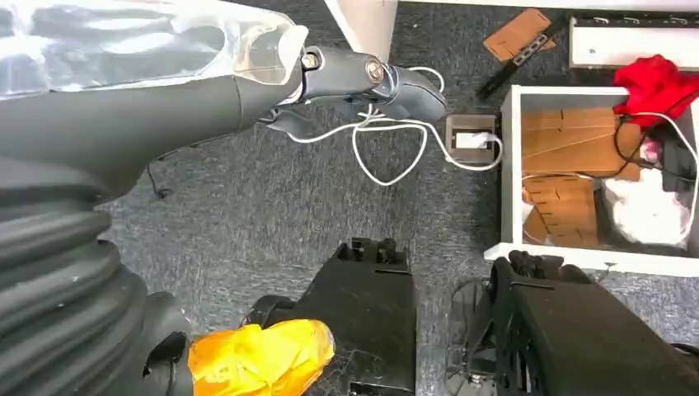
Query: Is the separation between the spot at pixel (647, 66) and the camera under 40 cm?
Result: No
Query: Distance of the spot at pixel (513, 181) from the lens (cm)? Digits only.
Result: 61.7
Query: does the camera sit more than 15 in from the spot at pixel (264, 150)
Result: Yes
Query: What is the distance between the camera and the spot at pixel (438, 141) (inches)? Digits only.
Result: 29.9
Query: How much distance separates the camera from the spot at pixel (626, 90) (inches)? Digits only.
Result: 24.5
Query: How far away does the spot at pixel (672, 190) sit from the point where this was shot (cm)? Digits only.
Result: 57.5
